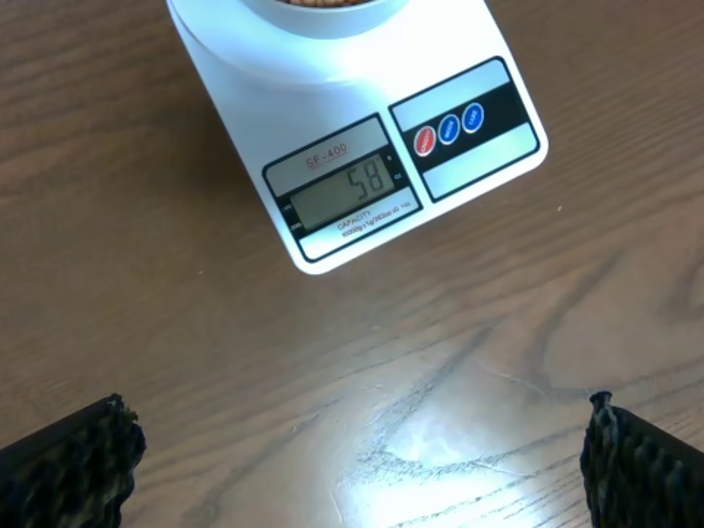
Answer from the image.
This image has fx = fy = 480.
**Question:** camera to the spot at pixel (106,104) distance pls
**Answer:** Around 0.265m.

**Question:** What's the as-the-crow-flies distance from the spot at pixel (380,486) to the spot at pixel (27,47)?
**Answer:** Around 0.309m.

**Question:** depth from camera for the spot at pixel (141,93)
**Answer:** Around 0.266m.

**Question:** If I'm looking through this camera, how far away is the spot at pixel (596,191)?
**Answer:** Around 0.269m.

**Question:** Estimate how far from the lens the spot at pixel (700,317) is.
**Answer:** Around 0.266m.

